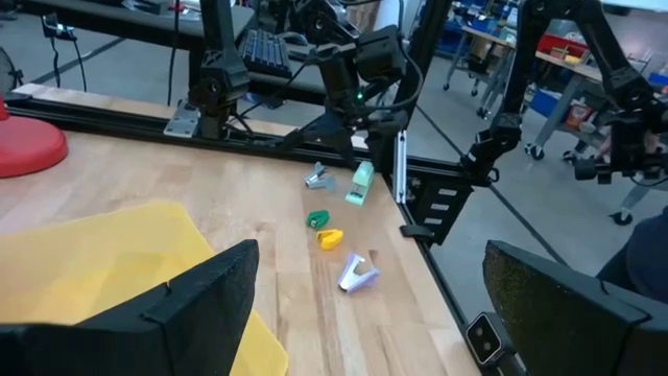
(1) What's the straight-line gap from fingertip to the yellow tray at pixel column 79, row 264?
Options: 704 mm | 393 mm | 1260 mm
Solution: 393 mm
